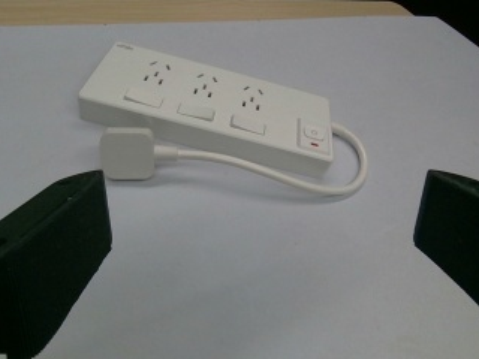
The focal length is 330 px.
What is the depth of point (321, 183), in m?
0.287
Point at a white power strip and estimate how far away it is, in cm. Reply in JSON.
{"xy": [213, 109], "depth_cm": 27.3}
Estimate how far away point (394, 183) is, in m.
0.306
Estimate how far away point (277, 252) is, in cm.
23.7
